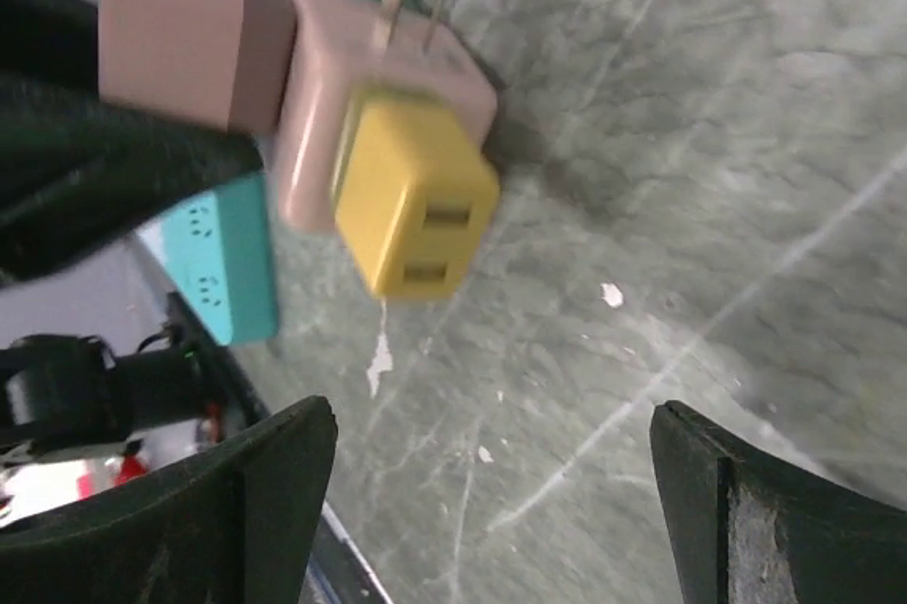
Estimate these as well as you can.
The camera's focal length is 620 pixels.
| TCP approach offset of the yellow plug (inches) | 1 |
